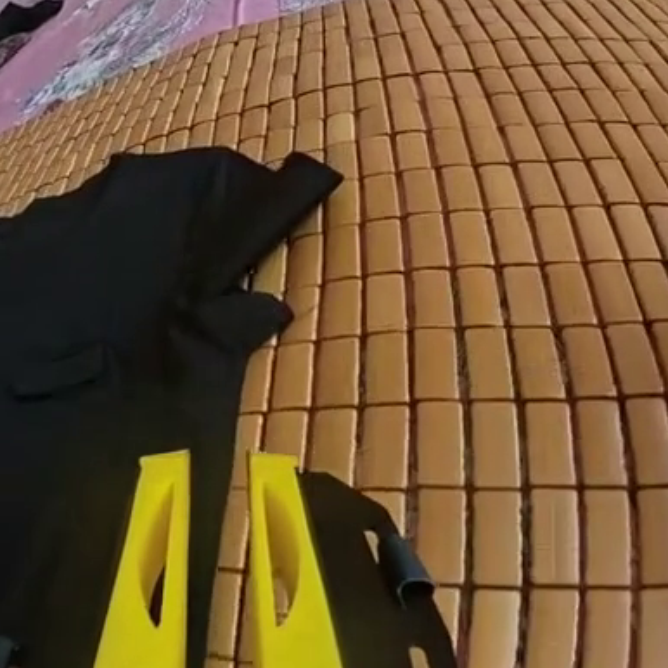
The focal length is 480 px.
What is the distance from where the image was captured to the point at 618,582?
0.484ft

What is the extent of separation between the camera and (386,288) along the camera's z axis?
0.780 feet

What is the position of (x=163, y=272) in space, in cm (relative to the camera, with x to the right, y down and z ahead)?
(-10.1, -4.0, 28.2)

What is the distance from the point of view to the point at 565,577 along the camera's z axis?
15.3 centimetres

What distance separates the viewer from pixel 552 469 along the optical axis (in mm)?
174

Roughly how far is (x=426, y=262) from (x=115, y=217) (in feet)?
0.732

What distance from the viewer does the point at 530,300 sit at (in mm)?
219

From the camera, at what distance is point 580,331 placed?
0.205m

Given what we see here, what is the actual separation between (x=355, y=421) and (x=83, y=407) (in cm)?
15.6

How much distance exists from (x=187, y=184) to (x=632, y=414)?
288 millimetres

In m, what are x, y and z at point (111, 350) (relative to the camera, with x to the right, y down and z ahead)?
(-0.128, 0.006, 0.261)

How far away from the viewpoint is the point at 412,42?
0.359 meters

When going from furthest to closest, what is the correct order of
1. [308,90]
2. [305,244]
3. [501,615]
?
[308,90] → [305,244] → [501,615]

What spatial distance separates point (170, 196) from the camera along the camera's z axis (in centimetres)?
31.7

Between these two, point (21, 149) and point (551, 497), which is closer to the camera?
point (551, 497)

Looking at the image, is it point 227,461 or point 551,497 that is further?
point 227,461

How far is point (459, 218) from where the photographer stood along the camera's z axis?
0.252 m

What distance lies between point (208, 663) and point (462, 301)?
192 millimetres

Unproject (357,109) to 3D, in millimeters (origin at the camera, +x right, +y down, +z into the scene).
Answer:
(21, -152, 323)

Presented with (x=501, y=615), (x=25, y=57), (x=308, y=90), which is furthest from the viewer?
(x=25, y=57)

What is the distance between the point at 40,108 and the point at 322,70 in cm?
41.5

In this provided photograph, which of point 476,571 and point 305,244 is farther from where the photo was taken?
point 305,244

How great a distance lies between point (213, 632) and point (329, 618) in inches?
5.08
